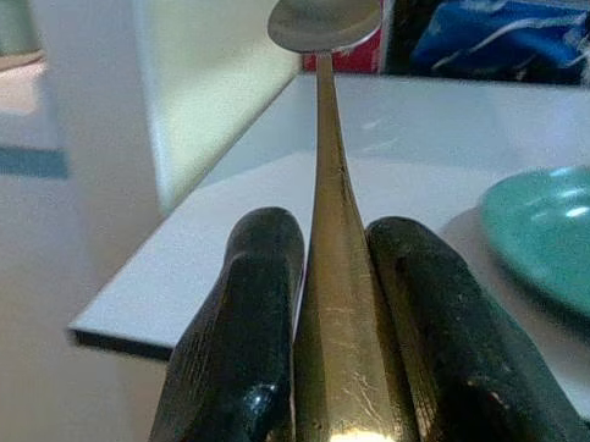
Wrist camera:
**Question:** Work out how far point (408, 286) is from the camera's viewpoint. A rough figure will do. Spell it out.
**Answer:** seven centimetres

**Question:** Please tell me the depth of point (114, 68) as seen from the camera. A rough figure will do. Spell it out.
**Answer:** thirty-six centimetres

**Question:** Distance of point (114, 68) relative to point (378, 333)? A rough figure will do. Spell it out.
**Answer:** thirty-four centimetres

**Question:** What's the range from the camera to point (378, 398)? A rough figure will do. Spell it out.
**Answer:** seven centimetres

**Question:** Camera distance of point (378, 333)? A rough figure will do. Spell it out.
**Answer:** eight centimetres

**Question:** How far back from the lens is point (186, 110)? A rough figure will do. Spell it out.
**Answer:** forty-six centimetres

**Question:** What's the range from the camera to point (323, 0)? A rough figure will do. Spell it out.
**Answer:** fifteen centimetres

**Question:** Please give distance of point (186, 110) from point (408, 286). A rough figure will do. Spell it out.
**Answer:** forty-two centimetres

